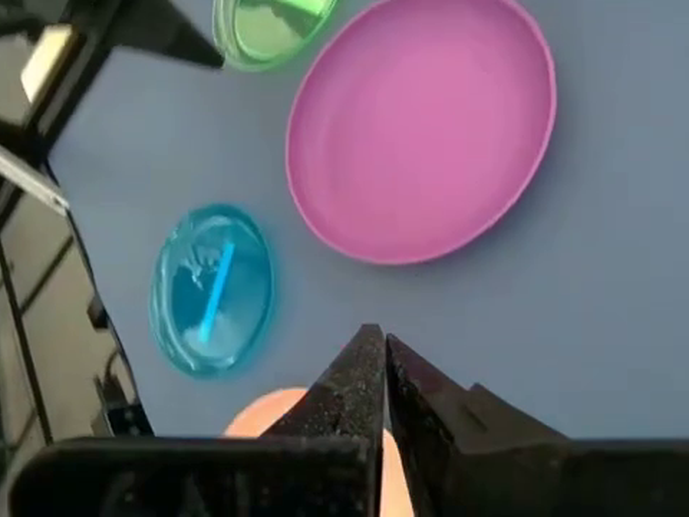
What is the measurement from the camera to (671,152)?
25.7cm

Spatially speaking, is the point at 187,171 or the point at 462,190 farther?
the point at 187,171

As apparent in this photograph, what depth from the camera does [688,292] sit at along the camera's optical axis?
0.801 ft

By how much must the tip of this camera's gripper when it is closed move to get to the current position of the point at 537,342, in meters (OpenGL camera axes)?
(0.107, -0.031, -0.168)

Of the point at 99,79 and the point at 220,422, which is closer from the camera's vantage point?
the point at 220,422

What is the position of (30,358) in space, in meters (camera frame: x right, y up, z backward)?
(-1.491, -0.474, -2.135)

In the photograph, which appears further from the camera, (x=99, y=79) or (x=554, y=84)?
(x=99, y=79)

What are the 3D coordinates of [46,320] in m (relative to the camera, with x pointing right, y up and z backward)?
(-1.391, -0.291, -2.104)

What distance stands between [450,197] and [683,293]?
0.138 meters

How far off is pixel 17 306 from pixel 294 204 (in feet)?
8.192

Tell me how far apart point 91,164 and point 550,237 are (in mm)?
527

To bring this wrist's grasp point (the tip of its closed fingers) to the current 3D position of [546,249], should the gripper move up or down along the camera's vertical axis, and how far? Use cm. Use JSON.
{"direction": "up", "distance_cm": 2.5}

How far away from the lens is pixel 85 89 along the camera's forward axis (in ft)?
1.924

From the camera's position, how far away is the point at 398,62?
349mm

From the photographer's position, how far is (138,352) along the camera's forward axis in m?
0.462

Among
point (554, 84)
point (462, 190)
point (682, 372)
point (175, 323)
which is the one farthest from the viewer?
point (175, 323)

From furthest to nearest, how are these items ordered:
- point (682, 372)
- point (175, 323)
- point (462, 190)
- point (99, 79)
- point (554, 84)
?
point (99, 79) > point (175, 323) > point (462, 190) > point (554, 84) > point (682, 372)

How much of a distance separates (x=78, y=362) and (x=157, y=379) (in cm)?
179.4

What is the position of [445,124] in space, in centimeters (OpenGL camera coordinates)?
(6.9, 9.2, -32.2)

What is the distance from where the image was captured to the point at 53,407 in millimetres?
1973

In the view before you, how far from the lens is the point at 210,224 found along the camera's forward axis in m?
0.427

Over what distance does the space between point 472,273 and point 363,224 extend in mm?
85

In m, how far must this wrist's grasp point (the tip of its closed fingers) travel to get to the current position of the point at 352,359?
0.025

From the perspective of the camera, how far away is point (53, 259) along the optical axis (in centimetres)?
215.8

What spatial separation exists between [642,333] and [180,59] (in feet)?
1.061

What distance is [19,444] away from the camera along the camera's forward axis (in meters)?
2.069

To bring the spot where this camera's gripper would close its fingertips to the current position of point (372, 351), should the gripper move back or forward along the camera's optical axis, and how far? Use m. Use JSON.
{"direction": "back", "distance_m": 0.020}
